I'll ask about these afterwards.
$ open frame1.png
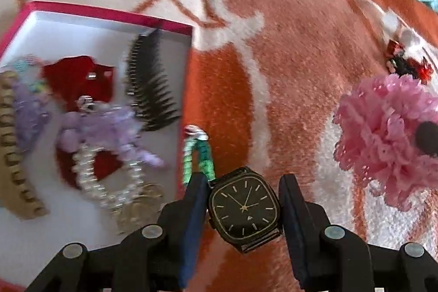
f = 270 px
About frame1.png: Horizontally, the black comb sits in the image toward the left.
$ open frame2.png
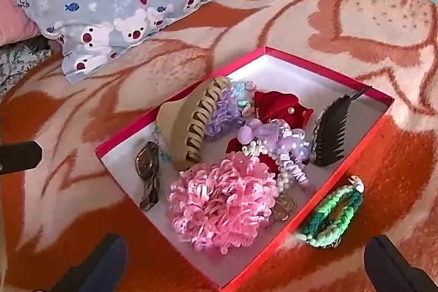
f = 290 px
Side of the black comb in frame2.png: right.
